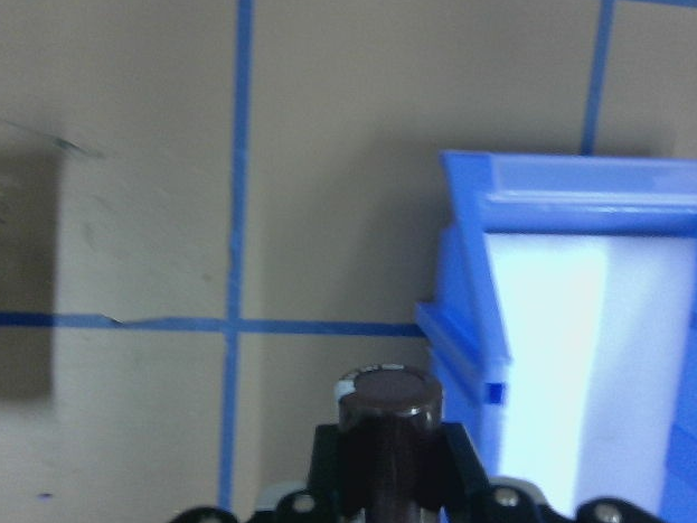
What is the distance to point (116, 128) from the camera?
320mm

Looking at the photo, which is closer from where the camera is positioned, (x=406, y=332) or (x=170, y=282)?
(x=170, y=282)

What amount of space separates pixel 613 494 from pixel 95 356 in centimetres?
38.9

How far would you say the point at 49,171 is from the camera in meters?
0.321

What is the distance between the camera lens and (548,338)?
1.178ft

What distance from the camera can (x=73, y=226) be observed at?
32.9 cm

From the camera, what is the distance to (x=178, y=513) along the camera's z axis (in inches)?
14.76

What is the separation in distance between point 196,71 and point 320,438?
254mm

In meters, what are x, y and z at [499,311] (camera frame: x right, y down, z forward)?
(0.080, 0.027, 0.272)

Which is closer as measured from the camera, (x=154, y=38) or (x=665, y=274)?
(x=154, y=38)

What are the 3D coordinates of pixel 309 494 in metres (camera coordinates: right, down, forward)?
(-0.009, 0.052, 0.115)

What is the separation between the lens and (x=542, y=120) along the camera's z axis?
0.345 m

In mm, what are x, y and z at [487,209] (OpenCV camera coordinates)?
(87, -32, 324)

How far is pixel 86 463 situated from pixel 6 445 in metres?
0.054

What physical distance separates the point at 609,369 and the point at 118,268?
34.5cm

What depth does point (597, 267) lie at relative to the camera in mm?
354

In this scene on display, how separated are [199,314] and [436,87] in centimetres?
21.6

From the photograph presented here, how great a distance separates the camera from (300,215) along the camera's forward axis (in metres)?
0.341

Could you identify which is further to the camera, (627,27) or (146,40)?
(627,27)

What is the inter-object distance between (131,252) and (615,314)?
1.088 feet

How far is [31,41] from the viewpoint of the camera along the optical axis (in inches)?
12.06
